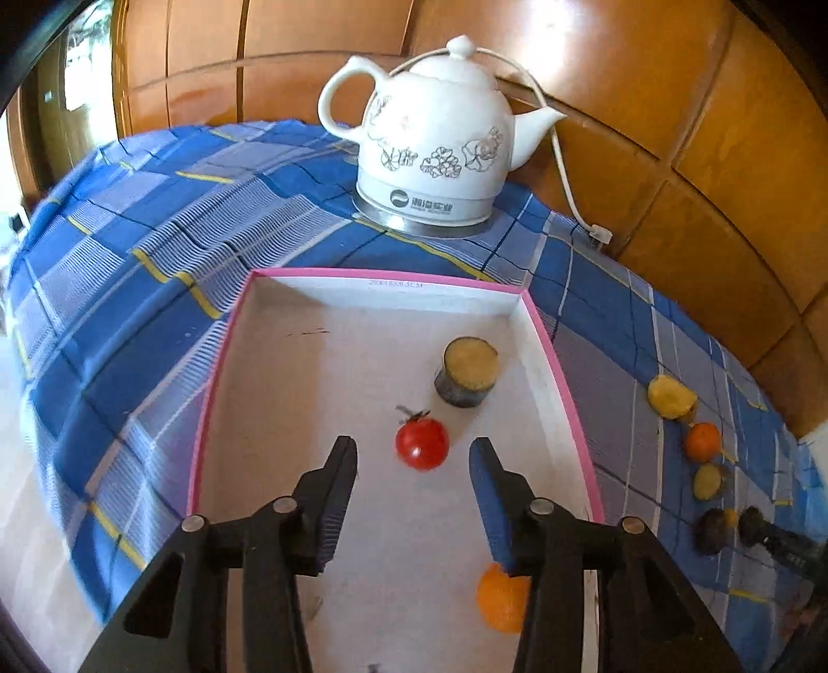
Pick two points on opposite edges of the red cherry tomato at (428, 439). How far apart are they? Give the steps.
True span: about 2.6 cm
Endpoints: (394, 437), (449, 441)
Span in the image = sqrt((449 - 394)^2 + (441 - 437)^2) = 55 px
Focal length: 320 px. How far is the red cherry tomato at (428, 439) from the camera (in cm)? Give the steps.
Distance = focal length * true span / span in the image = 320 * 2.6 / 55 = 15.1 cm
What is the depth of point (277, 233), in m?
0.243
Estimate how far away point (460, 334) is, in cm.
21.3
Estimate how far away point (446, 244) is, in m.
0.274
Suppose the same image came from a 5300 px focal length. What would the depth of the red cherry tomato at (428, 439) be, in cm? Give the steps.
Distance = focal length * true span / span in the image = 5300 * 2.6 / 55 = 250.5 cm
